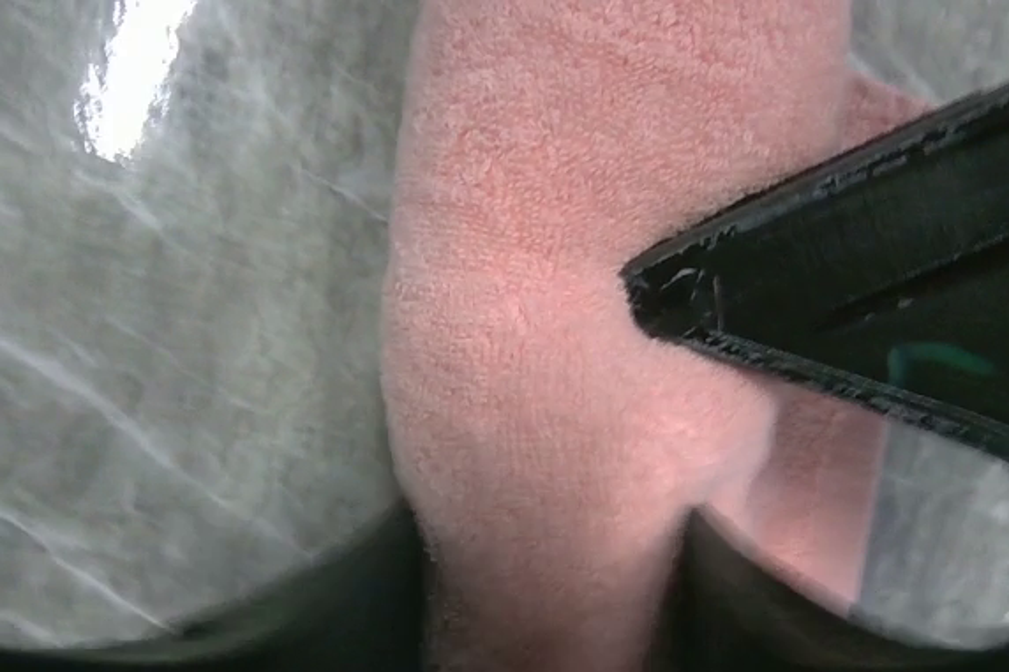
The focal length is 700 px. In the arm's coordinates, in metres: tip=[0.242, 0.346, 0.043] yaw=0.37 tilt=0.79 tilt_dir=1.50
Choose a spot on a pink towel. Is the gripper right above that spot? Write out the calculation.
Pink towel: at (577, 131)
Spot straight below the gripper: (553, 505)
Error right in the picture ≈ -0.002 m
Error up in the picture ≈ 0.074 m
Picture right, in the arm's axes = (cos(yaw), sin(yaw)) = (cos(0.37), sin(0.37)) = (0.932, 0.362)
Picture up, in the arm's axes = (-sin(yaw), cos(yaw)) = (-0.362, 0.932)
Move = error right × picture right + error up × picture up = -0.002 × (0.932, 0.362) + 0.074 × (-0.362, 0.932) = (-0.029, 0.068) m
Goal = tip + move = (0.242, 0.346) + (-0.029, 0.068) = (0.213, 0.414) m
Length of the move = √((-0.029)² + 0.068²) = 0.074 m
Lined up (within 0.02 m)? 0.074 ≥ 0.02, so no
